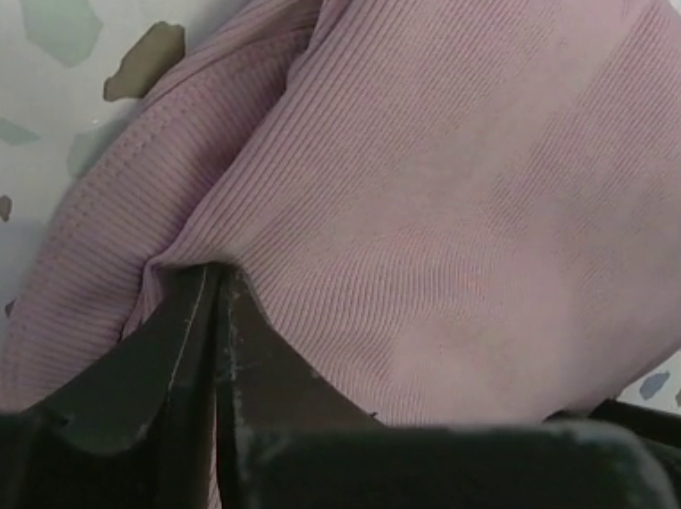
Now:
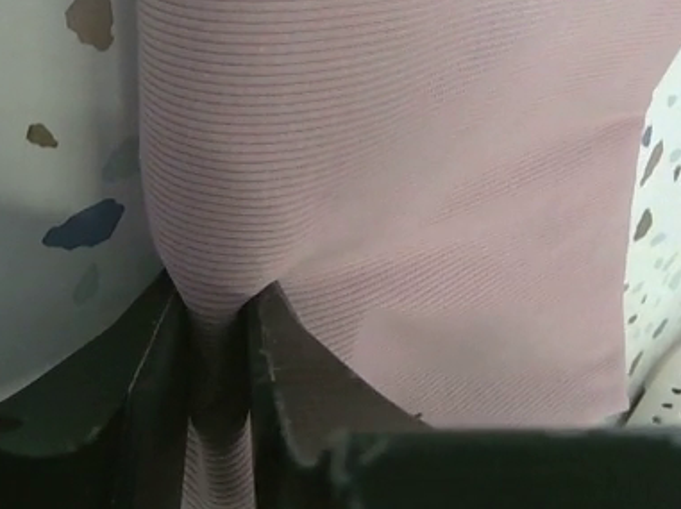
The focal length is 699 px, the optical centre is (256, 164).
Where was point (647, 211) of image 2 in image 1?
out of view
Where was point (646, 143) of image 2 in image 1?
hidden
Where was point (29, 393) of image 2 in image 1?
on the gripper
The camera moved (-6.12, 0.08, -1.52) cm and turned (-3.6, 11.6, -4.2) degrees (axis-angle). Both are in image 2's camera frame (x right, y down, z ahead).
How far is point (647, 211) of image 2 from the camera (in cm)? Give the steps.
Match in image 1: out of view, so can't triangulate
Depth by eye: about 31.7 cm
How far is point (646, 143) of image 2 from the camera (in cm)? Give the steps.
Match in image 1: hidden, so can't triangulate
Depth by eye: about 28.2 cm
